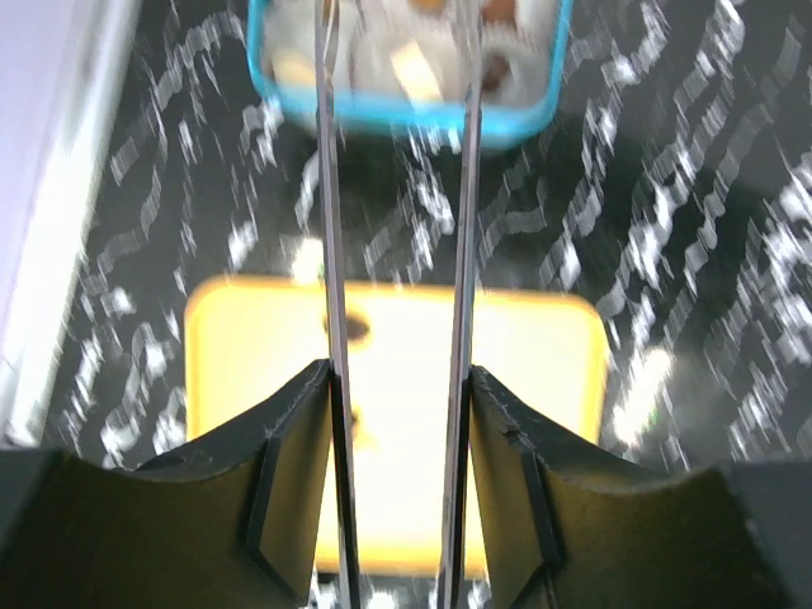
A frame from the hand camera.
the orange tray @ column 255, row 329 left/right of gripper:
left
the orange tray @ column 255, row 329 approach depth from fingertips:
14.4 cm
